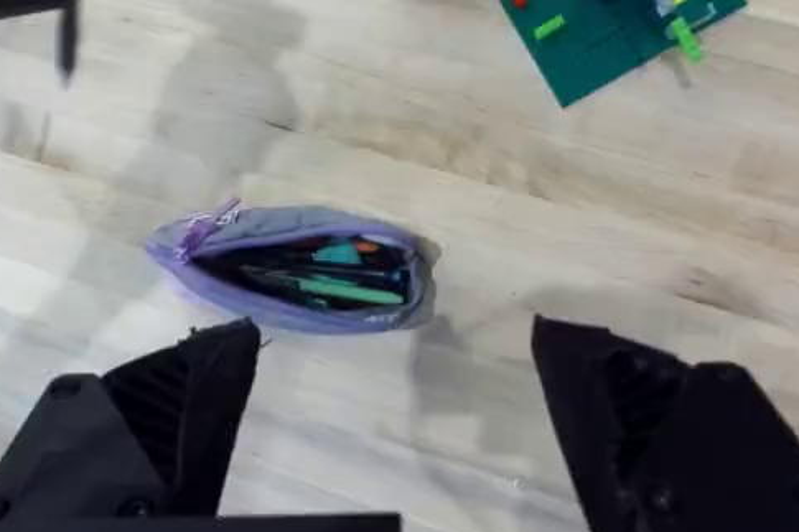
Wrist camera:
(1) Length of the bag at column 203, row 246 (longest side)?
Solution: approximately 21.0 cm
